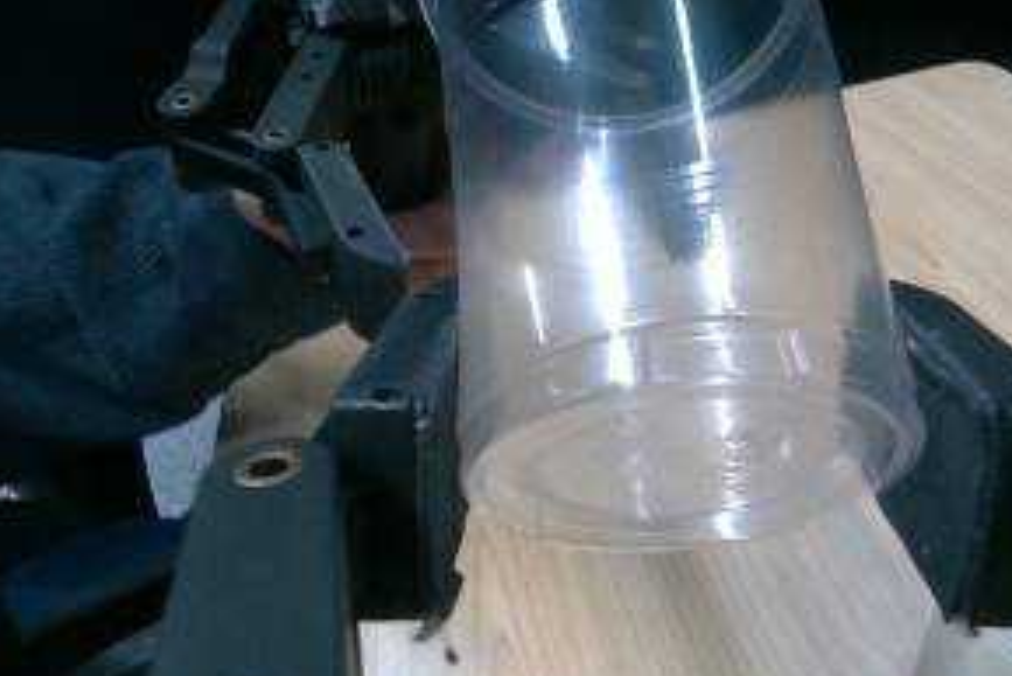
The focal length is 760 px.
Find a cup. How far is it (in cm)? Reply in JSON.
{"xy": [691, 408], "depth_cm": 7.1}
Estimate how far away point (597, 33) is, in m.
0.080
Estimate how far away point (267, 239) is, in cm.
27.3
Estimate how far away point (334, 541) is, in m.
0.058
